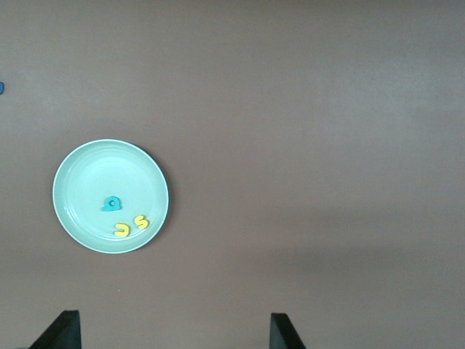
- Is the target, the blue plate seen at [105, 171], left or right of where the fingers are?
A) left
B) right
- A)
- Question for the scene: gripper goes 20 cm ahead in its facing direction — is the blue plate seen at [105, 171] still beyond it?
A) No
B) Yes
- B)
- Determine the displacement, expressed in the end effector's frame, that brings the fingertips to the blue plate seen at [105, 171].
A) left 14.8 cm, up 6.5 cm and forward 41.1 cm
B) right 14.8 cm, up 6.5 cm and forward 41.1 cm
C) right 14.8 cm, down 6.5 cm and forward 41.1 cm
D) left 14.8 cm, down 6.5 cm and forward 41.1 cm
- A)
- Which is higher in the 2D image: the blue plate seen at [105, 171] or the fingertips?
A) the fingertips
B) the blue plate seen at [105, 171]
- B)
